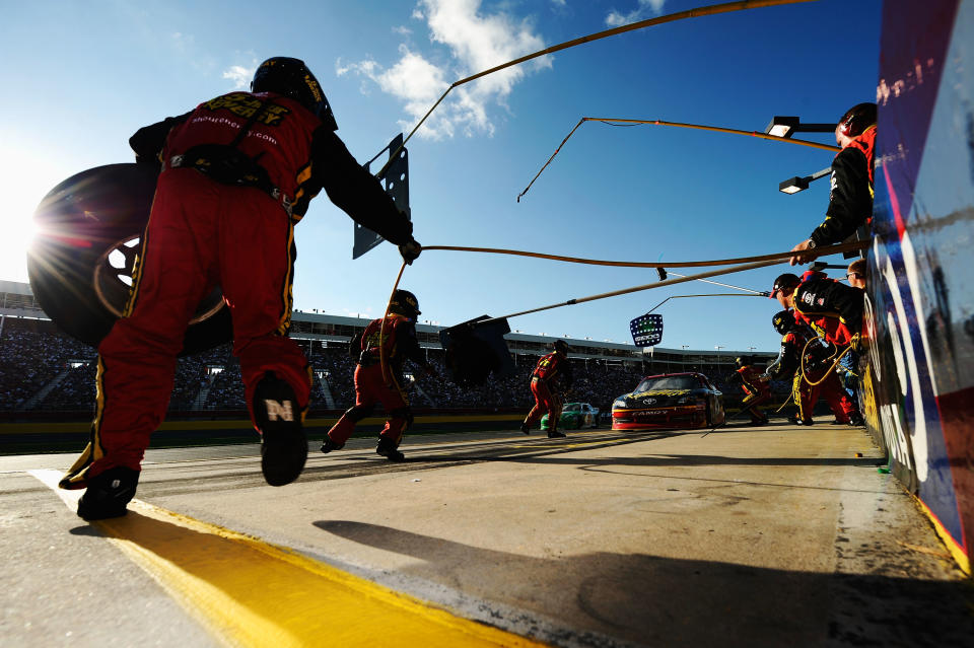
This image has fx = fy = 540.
[request] Tell me if the black tire @ 102,256 is nearer to the camera than 20ft.
[reply] Yep.
[request] Tell me if the spot at pixel 182,211 is farther away than the spot at pixel 100,218.
[reply] Nope.
[request] Hey, which is nearer the camera, the crouching crew member @ 234,252 or the spot at pixel 134,214?
[reply] The crouching crew member @ 234,252.
[request] Tell me the distance from the camera to the spot at pixel 155,285. No need to be exact.
[reply] ~5ft.
[request] Could you work out the distance between the black tire @ 102,256 and the crouching crew member @ 234,252? No need to be exact.
[reply] ~3ft.
